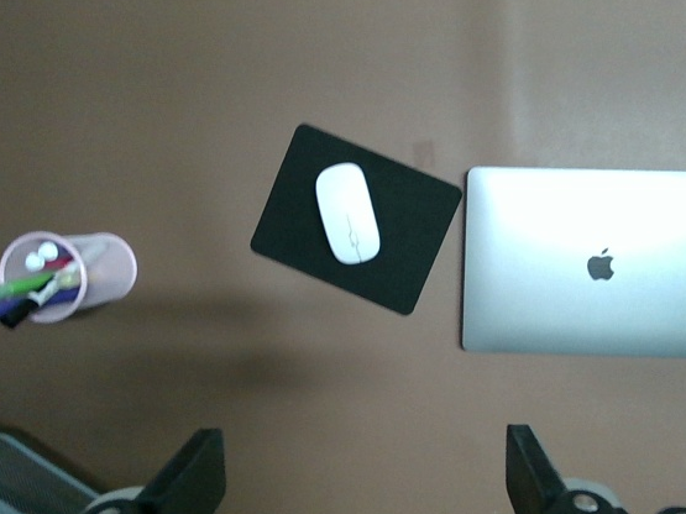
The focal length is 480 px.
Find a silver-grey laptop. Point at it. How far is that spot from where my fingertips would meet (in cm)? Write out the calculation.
Where the fingertips would meet: pixel (368, 437), depth ≈ 16.4 cm
Silver-grey laptop: pixel (590, 262), depth ≈ 53.8 cm
Ahead = object depth - fingertip depth = 53.8 - 16.4 = 37.4 cm
Right of the fingertips ≈ 22.7 cm
Down from the fingertips ≈ -5.5 cm
Total distance = sqrt(ahead^2 + right^2 + down^2) = sqrt(37.4^2 + 22.7^2 + (-5.5)^2) = 44.1 cm
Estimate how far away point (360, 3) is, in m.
0.54
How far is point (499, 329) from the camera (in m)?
0.55
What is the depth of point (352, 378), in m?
0.57
